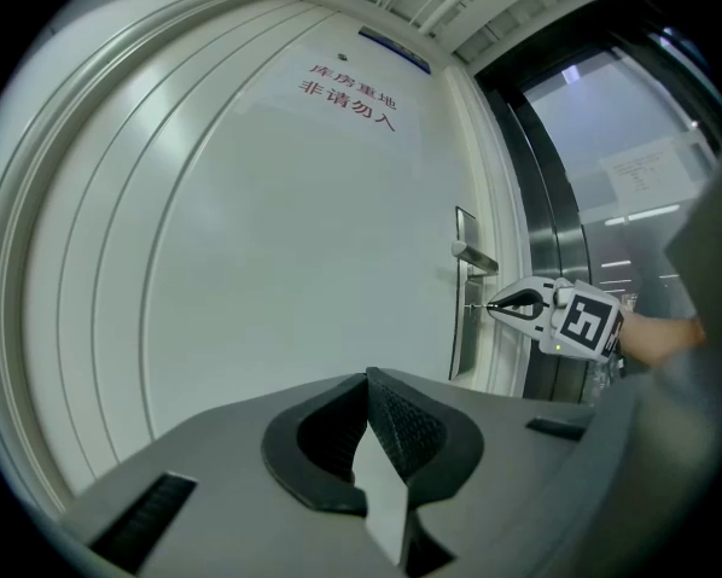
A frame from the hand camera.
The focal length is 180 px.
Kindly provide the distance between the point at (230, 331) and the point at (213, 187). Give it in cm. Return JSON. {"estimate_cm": 15.8}
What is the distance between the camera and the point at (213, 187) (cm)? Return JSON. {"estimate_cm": 15.3}
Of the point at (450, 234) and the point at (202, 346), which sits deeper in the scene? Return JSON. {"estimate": "point at (450, 234)"}
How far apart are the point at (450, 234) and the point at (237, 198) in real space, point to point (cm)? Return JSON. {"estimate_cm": 33.7}
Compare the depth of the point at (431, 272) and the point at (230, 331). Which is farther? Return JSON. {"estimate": "point at (431, 272)"}
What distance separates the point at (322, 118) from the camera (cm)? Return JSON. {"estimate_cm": 21.2}
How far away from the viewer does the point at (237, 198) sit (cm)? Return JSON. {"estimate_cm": 16.5}
